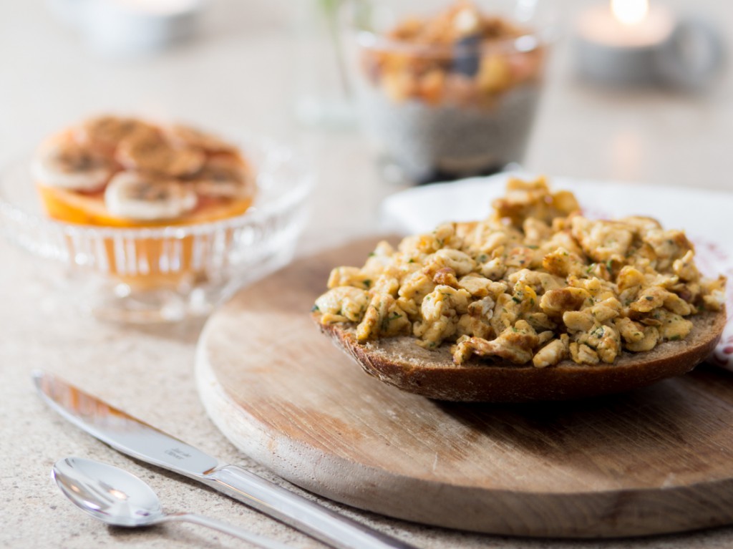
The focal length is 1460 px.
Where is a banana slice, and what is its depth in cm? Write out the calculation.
Pixel: (147, 197)
Edge pixels: (104, 193), (196, 201)
Span in pixels = √((196 − 104)² + (201 − 193)²) = 92 px
True span ≈ 3.5 cm
Distance from the camera = focal length × true span / span in pixels = 1460 × 3.5 / 92 = 55.5 cm
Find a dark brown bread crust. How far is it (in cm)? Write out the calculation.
Pixel: (525, 378)
Edge pixels: (343, 348), (712, 348)
Span in pixels = 712 − 343 = 369 px
True span ≈ 11.0 cm
Distance from the camera = focal length × true span / span in pixels = 1460 × 11.0 / 369 = 43.5 cm
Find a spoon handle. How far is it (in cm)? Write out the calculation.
Pixel: (225, 529)
Edge pixels: (167, 515), (287, 548)
Span in pixels = √((287 − 167)² + (548 − 515)²) = 124 px
True span ≈ 3.5 cm
Distance from the camera = focal length × true span / span in pixels = 1460 × 3.5 / 124 = 41.2 cm
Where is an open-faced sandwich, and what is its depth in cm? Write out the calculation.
Pixel: (527, 305)
Edge pixels: (313, 313), (724, 296)
Span in pixels = √((724 − 313)² + (313 − 296)²) = 411 px
True span ≈ 12.3 cm
Distance from the camera = focal length × true span / span in pixels = 1460 × 12.3 / 411 = 43.7 cm
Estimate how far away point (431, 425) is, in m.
0.447
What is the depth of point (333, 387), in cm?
47.0
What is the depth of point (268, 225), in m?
0.561
